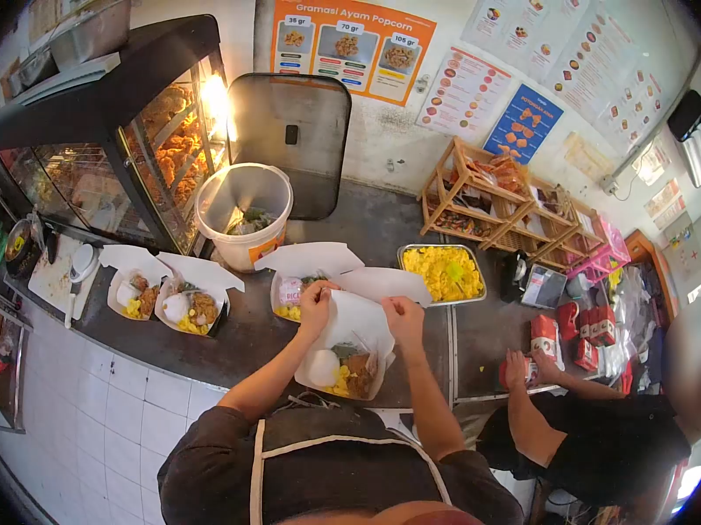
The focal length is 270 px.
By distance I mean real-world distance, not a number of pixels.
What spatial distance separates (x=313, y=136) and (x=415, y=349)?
0.727 metres

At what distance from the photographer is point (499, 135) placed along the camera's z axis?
0.726 m

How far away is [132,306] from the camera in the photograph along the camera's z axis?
56.6 cm

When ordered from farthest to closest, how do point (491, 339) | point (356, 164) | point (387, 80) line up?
point (356, 164) > point (491, 339) > point (387, 80)

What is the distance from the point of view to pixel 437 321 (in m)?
0.782

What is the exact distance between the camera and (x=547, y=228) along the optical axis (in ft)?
3.086

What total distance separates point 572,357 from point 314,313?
131.9 cm

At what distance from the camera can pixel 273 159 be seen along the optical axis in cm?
93.0

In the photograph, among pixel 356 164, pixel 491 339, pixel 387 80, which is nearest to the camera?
pixel 387 80

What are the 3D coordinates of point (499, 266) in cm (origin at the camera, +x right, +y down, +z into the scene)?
(60.9, 1.8, 98.1)

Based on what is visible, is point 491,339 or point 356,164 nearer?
point 491,339

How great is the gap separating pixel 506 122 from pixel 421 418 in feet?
2.879

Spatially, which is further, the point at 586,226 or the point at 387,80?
the point at 586,226

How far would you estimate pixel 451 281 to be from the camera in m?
0.832

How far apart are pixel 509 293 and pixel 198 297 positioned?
3.528ft

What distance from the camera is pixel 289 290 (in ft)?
2.298

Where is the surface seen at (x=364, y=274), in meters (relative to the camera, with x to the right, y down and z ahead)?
(0.037, 0.034, 0.741)

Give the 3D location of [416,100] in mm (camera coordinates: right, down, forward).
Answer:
(196, -482, 679)

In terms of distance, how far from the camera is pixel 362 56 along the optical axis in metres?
0.572

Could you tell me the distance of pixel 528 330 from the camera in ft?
2.841

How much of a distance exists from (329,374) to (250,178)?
0.660m

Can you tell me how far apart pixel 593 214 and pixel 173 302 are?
1.699 meters
